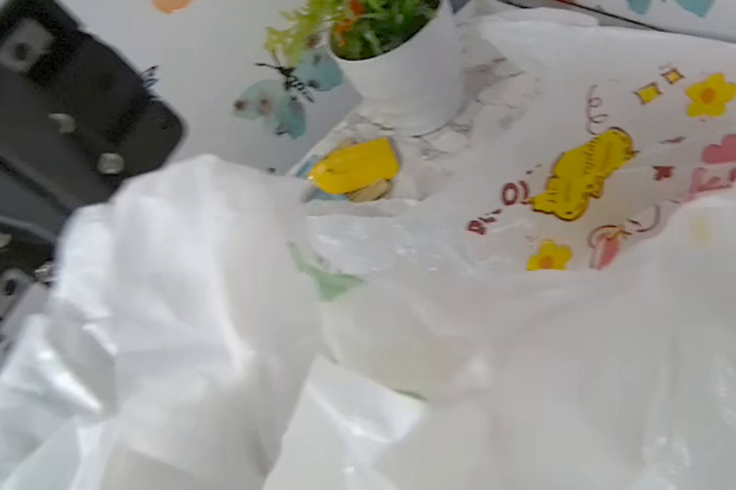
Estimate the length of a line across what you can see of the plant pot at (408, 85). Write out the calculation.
Physical span ≈ 10.6 cm
Edges: (365, 103), (461, 53)
Span in the image = √((461 − 365)² + (103 − 53)²) = 108 px
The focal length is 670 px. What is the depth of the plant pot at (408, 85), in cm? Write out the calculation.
Depth = focal length × physical span ÷ span in the image = 670 × 10.6 ÷ 108 = 65.8 cm
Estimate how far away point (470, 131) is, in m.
0.681
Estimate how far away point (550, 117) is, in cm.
58.6
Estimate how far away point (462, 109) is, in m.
0.708
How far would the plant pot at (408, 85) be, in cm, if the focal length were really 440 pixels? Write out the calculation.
Depth = focal length × physical span ÷ span in the image = 440 × 10.6 ÷ 108 = 43.2 cm
